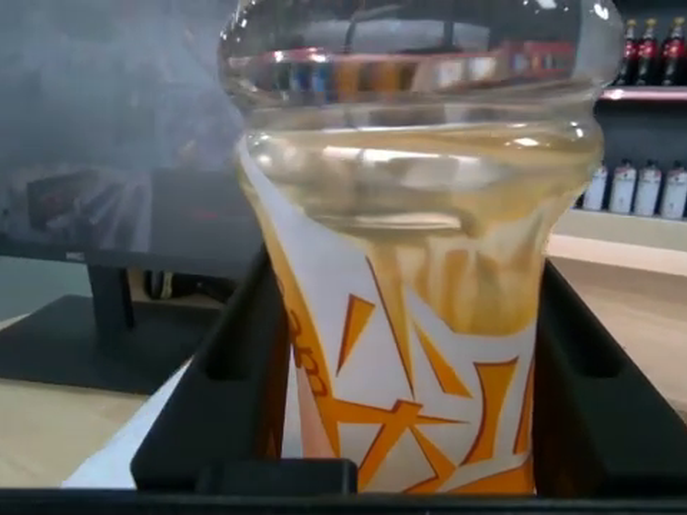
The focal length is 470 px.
The real-world distance between point x=182, y=252 and point x=255, y=428 is approximately 429 millimetres.
The camera sees point x=252, y=396 at a depth of 75 millimetres.
Out of point x=646, y=402 and point x=188, y=37, the one further from the camera is point x=188, y=37.
When point x=99, y=305 and point x=255, y=428 are compared by distance to the camera, the closer is point x=255, y=428.
Going straight from point x=188, y=37 to point x=99, y=305 covers 309 millimetres.
From the lens, point x=22, y=148 is about 495 millimetres away.
The picture puts point x=182, y=252 at a depth of 472 millimetres.
A straight line from point x=22, y=148 to point x=252, y=396 would be 545 millimetres long.
